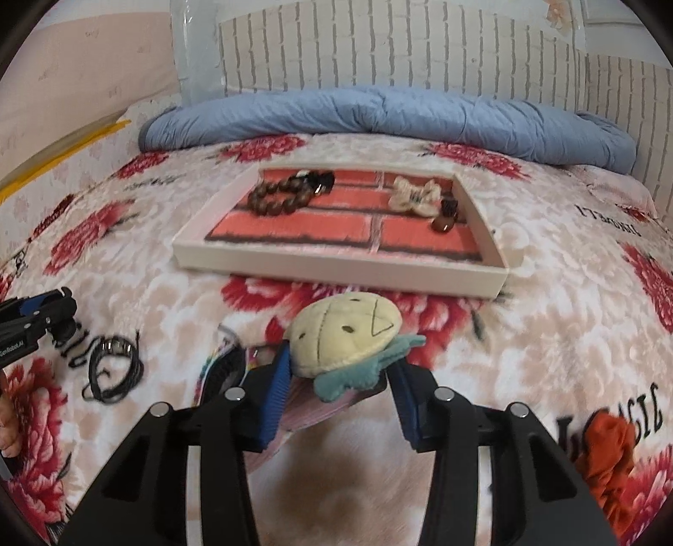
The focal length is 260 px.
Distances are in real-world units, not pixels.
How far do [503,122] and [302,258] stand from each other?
77.8 centimetres

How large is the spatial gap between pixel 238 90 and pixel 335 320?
54.65 inches

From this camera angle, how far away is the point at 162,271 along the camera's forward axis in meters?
0.253

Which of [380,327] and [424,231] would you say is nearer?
[380,327]

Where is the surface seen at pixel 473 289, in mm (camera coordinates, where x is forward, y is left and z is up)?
(207, -119, -14)

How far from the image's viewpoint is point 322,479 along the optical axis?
114mm

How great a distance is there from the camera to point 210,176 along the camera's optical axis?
489 mm

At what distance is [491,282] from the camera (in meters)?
0.199

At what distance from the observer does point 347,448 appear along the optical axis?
0.129 meters

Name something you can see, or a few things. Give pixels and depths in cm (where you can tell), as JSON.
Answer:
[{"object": "white tray", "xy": [337, 268], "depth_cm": 21.8}, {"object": "cream bow", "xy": [416, 196], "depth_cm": 31.8}, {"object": "black cords", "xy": [111, 366]}, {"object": "plush pineapple clip", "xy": [346, 332], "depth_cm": 10.3}]

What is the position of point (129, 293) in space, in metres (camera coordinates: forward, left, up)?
(0.229, 0.234, -0.023)

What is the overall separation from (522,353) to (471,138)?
0.688m

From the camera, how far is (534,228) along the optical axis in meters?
0.297

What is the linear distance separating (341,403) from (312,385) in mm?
15

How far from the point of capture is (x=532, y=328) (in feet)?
0.601

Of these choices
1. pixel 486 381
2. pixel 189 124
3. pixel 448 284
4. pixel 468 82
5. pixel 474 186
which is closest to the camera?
pixel 486 381

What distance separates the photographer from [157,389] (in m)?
0.152

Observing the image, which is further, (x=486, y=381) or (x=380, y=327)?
(x=486, y=381)
